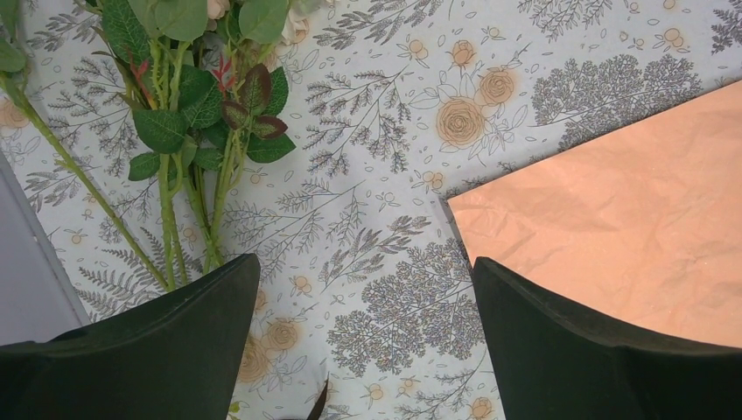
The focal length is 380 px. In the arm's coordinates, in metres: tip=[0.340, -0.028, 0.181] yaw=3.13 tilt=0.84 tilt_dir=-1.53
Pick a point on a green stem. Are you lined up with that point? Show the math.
Green stem: pixel (39, 126)
Where the gripper would land, going straight down: (380, 229)
Gap right in the image ≈ -0.284 m
Gap up in the image ≈ 0.085 m
Image right, in the arm's axes = (cos(yaw), sin(yaw)) = (cos(3.13), sin(3.13)) = (-1.000, 0.012)
Image up, in the arm's axes = (-sin(yaw), cos(yaw)) = (-0.012, -1.000)
Move = gap right · image right + gap up · image up = -0.284 · (-1.000, 0.012) + 0.085 · (-0.012, -1.000) = (0.283, -0.088) m
Target = tip + move = (0.340, -0.028) + (0.283, -0.088) = (0.623, -0.116) m
Length of the move = √(0.283² + (-0.088)²) = 0.296 m
Lined up (within 0.02 m)? 0.296 ≥ 0.02, so no
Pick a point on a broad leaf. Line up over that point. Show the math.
Broad leaf: pixel (161, 124)
Where the gripper would land, going straight down: (380, 229)
Gap right in the image ≈ -0.151 m
Gap up in the image ≈ 0.076 m
Image right, in the arm's axes = (cos(yaw), sin(yaw)) = (cos(3.13), sin(3.13)) = (-1.000, 0.012)
Image up, in the arm's axes = (-sin(yaw), cos(yaw)) = (-0.012, -1.000)
Move = gap right · image right + gap up · image up = -0.151 · (-1.000, 0.012) + 0.076 · (-0.012, -1.000) = (0.150, -0.078) m
Target = tip + move = (0.340, -0.028) + (0.150, -0.078) = (0.490, -0.106) m
Length of the move = √(0.150² + (-0.078)²) = 0.169 m
Lined up before moving (within 0.02 m)? 0.169 ≥ 0.02, so no
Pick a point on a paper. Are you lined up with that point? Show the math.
Paper: pixel (612, 222)
Where the gripper would land, going straight down: (380, 229)
Gap right in the image ≈ 0.190 m
Gap up in the image ≈ 0.008 m
Image right, in the arm's axes = (cos(yaw), sin(yaw)) = (cos(3.13), sin(3.13)) = (-1.000, 0.012)
Image up, in the arm's axes = (-sin(yaw), cos(yaw)) = (-0.012, -1.000)
Move = gap right · image right + gap up · image up = 0.190 · (-1.000, 0.012) + 0.008 · (-0.012, -1.000) = (-0.190, -0.006) m
Target = tip + move = (0.340, -0.028) + (-0.190, -0.006) = (0.150, -0.034) m
Length of the move = √((-0.190)² + (-0.006)²) = 0.190 m
Lined up (within 0.02 m)? 0.190 ≥ 0.02, so no
